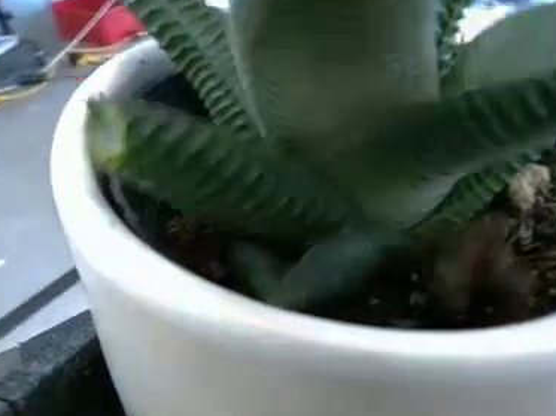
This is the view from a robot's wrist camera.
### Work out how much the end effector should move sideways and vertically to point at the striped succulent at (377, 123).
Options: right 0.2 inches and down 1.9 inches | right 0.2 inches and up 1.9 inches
right 0.2 inches and up 1.9 inches

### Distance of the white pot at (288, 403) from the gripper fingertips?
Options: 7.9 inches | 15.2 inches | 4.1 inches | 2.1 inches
2.1 inches

